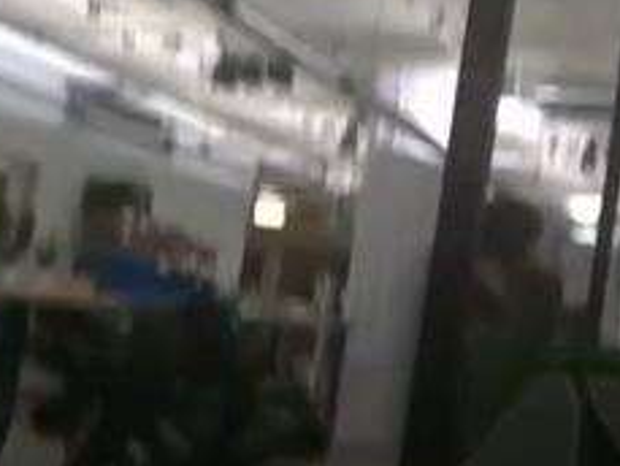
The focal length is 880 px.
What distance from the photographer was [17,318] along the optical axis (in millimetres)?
3853

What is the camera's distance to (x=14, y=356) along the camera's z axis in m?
3.853

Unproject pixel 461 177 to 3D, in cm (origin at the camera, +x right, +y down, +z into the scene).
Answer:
(14.4, -5.2, 82.5)

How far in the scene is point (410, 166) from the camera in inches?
199.72

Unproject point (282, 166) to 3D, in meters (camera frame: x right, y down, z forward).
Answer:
(-0.127, -0.364, 5.076)

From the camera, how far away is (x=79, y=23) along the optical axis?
493.4 centimetres

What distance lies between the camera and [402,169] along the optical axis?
5.073 m

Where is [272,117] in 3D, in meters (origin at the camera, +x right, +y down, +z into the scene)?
(-0.184, -0.630, 5.059)

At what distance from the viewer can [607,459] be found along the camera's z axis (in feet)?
0.272

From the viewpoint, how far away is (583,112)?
4.296 m

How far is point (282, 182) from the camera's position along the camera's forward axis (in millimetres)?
5077

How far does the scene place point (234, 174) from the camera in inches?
201.07
